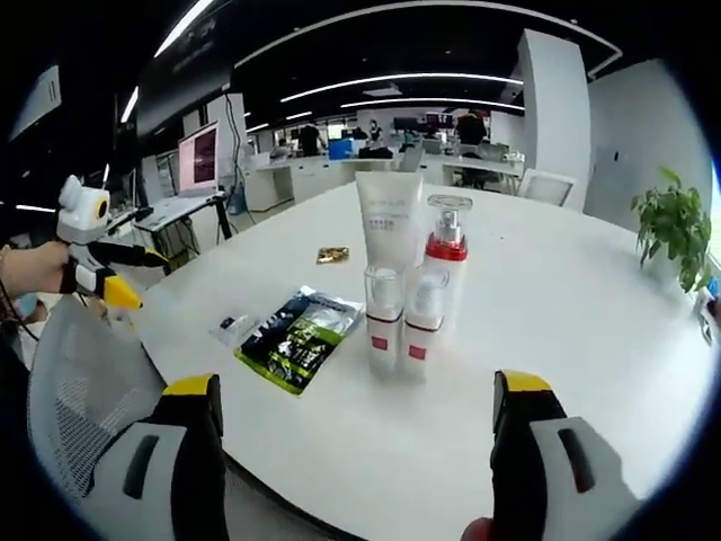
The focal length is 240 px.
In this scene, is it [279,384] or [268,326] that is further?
[268,326]

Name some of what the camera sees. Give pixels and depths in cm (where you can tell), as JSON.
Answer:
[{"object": "mesh chair", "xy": [79, 395]}, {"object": "white table", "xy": [586, 327]}, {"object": "tall white tube", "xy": [389, 228], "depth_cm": 20.9}, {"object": "red collar", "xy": [445, 256], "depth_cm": 19.2}]

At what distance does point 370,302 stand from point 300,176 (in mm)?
3007

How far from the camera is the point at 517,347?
232mm

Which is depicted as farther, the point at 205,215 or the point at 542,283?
the point at 205,215

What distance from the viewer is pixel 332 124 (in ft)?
16.375

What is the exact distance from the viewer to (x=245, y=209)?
3629mm

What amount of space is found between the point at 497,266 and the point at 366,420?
35.9 cm

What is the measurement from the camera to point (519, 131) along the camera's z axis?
384.3 centimetres

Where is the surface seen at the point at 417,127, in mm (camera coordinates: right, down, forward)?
(1357, -3242, 4559)

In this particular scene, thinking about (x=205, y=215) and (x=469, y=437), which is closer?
(x=469, y=437)

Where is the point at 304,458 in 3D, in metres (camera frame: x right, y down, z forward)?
(-0.045, 0.161, 0.155)

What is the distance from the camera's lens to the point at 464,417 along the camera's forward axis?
0.175 meters

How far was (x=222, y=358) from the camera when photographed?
258 millimetres

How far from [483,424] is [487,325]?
0.141 meters

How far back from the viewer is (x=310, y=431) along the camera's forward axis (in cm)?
18.0

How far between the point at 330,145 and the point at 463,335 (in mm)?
2980

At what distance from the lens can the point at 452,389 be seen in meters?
0.205
